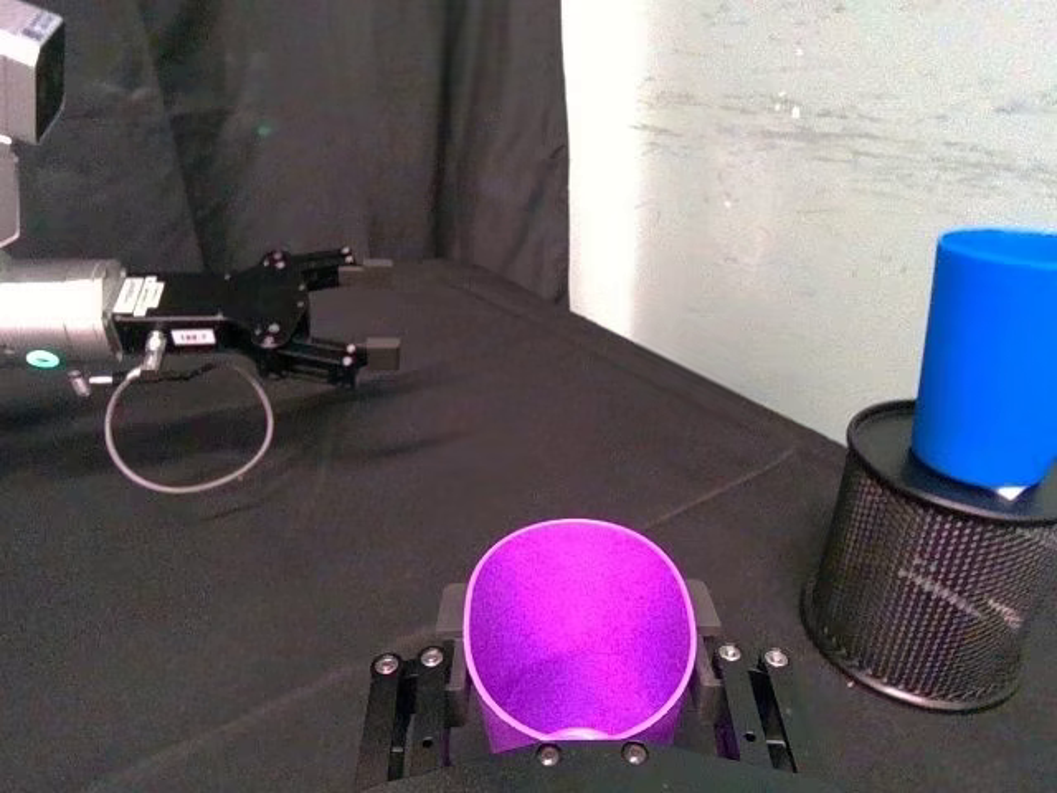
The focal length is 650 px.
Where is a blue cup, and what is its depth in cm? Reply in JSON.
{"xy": [985, 413], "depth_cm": 22.0}
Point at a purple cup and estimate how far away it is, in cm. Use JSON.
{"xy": [578, 628], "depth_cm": 17.2}
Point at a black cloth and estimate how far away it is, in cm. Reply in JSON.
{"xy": [192, 640], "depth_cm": 29.8}
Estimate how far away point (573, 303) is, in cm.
121.6
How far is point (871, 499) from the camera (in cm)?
24.6
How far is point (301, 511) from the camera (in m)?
0.38
